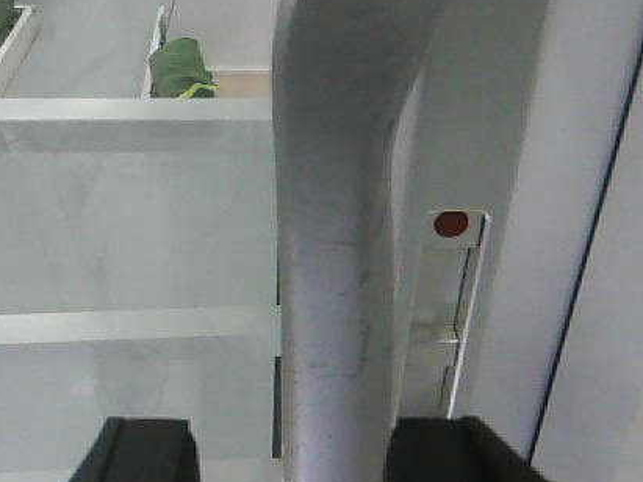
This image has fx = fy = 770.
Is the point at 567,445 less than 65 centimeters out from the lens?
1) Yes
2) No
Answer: 1)
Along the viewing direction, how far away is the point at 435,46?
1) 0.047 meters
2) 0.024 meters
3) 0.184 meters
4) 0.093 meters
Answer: 3)
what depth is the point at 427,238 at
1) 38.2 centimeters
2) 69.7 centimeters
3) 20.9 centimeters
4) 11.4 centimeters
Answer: 3)
